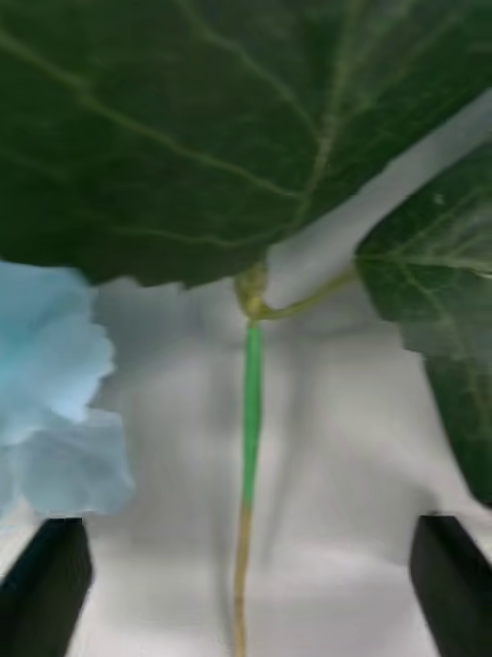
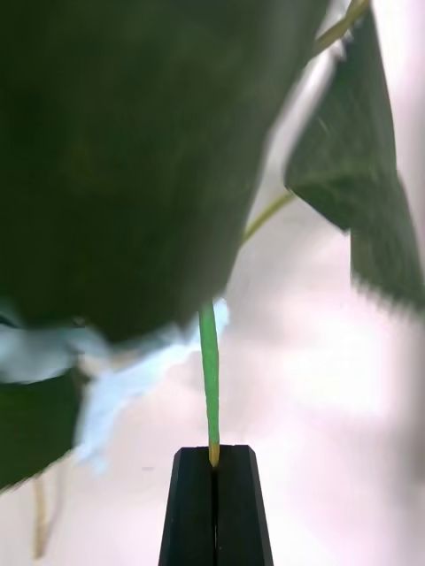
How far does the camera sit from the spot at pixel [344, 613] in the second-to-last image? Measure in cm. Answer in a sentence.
The range from the camera to the spot at pixel [344, 613] in the second-to-last image is 10.8cm.

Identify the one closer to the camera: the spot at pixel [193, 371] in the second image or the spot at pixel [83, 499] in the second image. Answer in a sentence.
Between the spot at pixel [193, 371] in the second image and the spot at pixel [83, 499] in the second image, the one closer to the camera is the spot at pixel [193, 371] in the second image.

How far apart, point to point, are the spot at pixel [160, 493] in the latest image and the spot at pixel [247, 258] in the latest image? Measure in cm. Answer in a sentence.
The spot at pixel [160, 493] in the latest image and the spot at pixel [247, 258] in the latest image sit about 17.4cm from each other.

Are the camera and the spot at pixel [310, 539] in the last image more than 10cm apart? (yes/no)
yes

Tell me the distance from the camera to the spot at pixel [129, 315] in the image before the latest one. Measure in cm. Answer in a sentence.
The range from the camera to the spot at pixel [129, 315] in the image before the latest one is 10.6cm.

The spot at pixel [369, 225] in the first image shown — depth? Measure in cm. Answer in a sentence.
The depth at the spot at pixel [369, 225] in the first image shown is 9.3cm.

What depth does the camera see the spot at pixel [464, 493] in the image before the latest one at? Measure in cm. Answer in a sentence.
The spot at pixel [464, 493] in the image before the latest one appears at a camera distance of 9.8cm.

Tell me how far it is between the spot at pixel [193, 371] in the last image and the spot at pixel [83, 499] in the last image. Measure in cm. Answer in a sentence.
The vector from the spot at pixel [193, 371] in the last image to the spot at pixel [83, 499] in the last image has a length of 13.5cm.

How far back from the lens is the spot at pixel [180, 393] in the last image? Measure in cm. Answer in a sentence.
Looking through the camera, the spot at pixel [180, 393] in the last image is about 21.8cm away.

